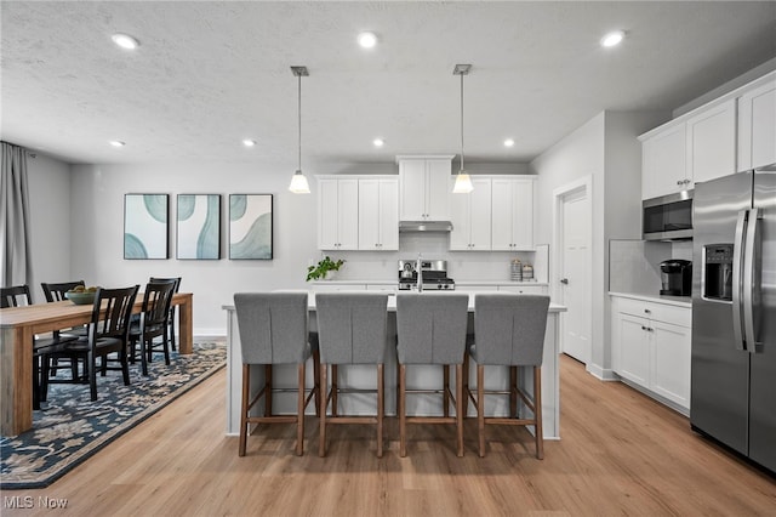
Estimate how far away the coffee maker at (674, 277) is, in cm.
331.2
